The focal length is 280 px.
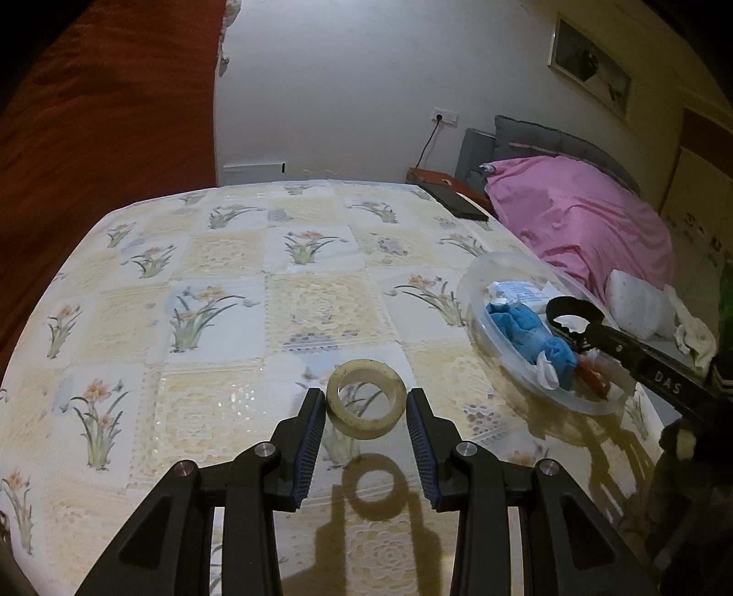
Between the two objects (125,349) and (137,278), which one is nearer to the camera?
(125,349)

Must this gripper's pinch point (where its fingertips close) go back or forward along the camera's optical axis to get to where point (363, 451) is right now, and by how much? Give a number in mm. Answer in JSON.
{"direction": "forward", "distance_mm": 36}

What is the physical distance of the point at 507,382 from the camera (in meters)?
0.22

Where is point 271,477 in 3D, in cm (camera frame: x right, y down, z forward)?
(-2.8, 4.5, 7.1)

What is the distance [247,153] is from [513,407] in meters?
1.86

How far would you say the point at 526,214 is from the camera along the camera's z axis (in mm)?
1081

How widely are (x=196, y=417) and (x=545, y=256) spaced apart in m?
1.19

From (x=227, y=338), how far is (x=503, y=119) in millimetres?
1825

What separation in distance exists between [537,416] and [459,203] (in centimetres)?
42.7

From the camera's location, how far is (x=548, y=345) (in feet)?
0.62

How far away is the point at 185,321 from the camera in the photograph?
212mm

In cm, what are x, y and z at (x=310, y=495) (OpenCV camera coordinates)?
(-3.4, 10.1, 14.1)

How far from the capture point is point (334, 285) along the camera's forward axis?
273 mm

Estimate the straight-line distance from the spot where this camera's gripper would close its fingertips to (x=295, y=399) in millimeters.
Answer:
76

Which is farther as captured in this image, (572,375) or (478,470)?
(572,375)

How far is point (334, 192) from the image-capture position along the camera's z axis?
1.461 feet

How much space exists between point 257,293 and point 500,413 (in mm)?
236

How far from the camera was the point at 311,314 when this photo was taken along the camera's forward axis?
24.2 centimetres

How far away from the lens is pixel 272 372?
196 mm

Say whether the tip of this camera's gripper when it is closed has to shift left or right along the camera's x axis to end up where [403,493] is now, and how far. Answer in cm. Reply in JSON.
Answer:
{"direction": "right", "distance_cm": 2.1}

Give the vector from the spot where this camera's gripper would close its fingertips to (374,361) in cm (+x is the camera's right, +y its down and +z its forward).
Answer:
(0.3, -1.6, 0.6)

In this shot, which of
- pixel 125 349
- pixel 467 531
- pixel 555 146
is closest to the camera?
pixel 467 531

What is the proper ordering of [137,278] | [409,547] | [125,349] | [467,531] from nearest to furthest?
[467,531]
[409,547]
[125,349]
[137,278]

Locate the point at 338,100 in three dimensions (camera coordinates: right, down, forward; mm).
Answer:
(-176, -1292, 1263)

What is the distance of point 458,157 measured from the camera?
5.190 ft

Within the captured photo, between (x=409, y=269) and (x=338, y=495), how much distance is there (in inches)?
9.53

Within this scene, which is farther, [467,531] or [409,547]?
[409,547]
